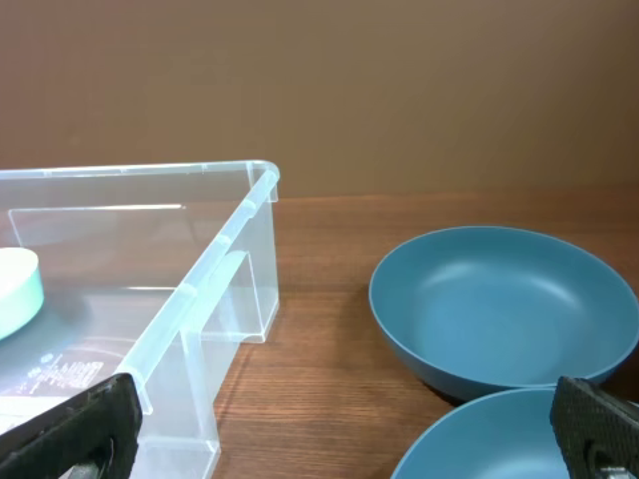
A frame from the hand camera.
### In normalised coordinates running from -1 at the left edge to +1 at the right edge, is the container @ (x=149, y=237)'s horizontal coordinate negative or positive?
negative

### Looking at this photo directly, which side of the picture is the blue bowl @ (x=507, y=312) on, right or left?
right

